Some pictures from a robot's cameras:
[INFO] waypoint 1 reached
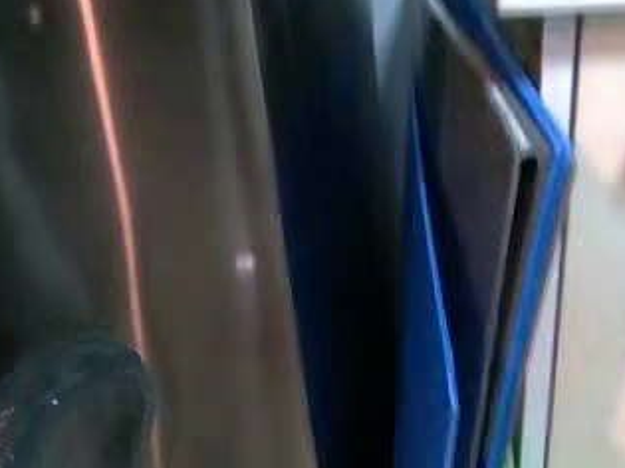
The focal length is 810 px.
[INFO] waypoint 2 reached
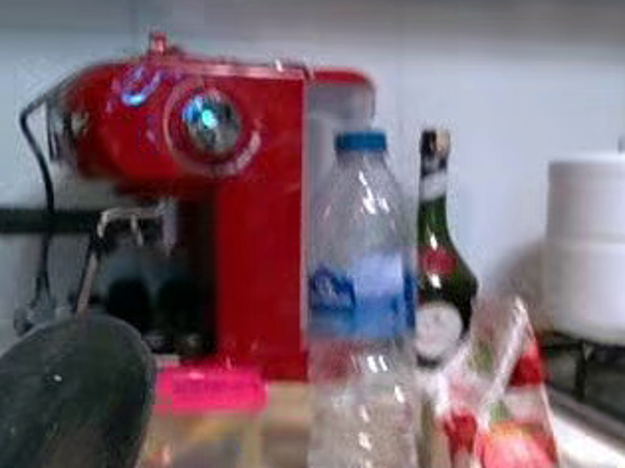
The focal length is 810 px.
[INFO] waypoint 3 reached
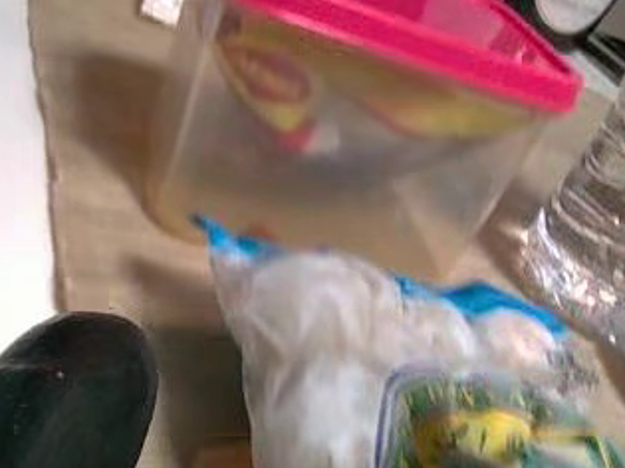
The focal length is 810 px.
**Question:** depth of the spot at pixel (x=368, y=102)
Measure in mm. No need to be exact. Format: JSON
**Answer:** {"value_mm": 183}

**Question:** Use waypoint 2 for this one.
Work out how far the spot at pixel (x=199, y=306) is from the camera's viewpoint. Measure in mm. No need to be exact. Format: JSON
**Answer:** {"value_mm": 719}

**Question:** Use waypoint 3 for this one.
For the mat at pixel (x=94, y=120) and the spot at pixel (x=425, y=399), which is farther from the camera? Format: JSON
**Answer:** {"value": "mat at pixel (x=94, y=120)"}

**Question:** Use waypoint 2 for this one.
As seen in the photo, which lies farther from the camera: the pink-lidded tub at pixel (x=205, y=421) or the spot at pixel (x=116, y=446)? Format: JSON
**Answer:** {"value": "pink-lidded tub at pixel (x=205, y=421)"}

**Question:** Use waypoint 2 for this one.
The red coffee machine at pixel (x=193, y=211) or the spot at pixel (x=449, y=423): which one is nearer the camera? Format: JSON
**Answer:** {"value": "spot at pixel (x=449, y=423)"}

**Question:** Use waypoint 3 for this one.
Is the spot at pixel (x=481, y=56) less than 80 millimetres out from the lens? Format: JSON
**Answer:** {"value": false}

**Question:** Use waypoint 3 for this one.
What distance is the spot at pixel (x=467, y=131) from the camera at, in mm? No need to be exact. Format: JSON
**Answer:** {"value_mm": 193}

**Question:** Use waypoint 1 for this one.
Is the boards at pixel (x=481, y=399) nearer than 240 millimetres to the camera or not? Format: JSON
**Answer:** {"value": false}

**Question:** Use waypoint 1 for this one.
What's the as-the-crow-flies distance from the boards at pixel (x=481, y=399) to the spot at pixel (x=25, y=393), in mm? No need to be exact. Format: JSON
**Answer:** {"value_mm": 378}

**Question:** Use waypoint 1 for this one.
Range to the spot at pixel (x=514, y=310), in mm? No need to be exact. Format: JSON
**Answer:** {"value_mm": 400}

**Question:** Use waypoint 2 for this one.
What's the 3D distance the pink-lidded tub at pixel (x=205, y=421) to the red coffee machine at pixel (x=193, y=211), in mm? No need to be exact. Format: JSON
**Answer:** {"value_mm": 307}

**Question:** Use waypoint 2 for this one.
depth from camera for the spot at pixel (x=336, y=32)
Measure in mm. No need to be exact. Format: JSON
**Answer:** {"value_mm": 875}

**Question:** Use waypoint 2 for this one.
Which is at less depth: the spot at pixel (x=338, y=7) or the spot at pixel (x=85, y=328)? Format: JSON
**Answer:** {"value": "spot at pixel (x=85, y=328)"}

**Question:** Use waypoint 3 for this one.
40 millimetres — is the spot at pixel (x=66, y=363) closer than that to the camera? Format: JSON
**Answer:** {"value": false}

